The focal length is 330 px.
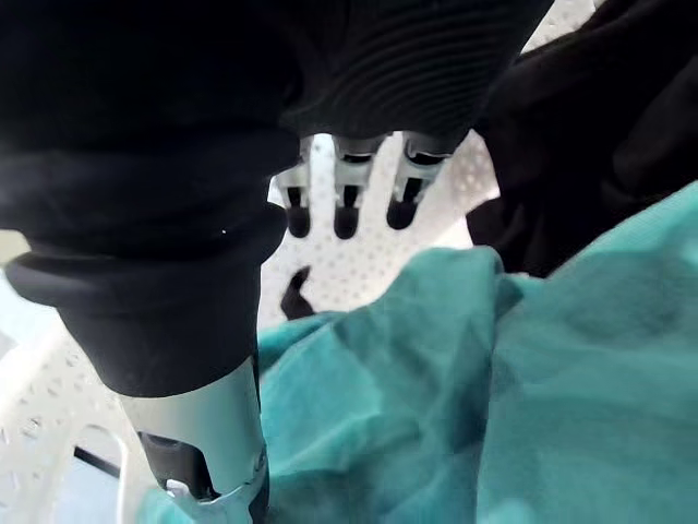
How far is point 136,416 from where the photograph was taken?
0.212 feet

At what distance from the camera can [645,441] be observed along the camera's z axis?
0.302 feet

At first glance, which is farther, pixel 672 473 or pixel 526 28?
pixel 672 473

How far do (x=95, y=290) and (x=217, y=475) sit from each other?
5.1 cm

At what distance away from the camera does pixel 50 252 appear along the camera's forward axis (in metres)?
0.047

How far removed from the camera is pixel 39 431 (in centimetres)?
11.8

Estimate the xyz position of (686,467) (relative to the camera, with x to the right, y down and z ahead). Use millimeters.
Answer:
(89, 50, 82)

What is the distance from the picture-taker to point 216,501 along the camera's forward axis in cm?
7.8

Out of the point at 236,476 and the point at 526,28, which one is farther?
the point at 236,476

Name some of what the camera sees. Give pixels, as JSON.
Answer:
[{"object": "teal cloth", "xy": [458, 382]}, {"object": "black cloth", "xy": [589, 131]}]

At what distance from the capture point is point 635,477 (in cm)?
8.7

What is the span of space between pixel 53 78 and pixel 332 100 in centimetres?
4.1

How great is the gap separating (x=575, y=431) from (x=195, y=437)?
0.343 ft

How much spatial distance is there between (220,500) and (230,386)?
34 mm

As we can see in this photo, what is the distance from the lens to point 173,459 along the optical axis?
69mm

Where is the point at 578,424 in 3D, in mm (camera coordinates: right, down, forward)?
(72, 45, 99)

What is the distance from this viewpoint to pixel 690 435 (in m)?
0.091

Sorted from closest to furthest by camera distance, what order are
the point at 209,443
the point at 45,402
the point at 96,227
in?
1. the point at 96,227
2. the point at 209,443
3. the point at 45,402
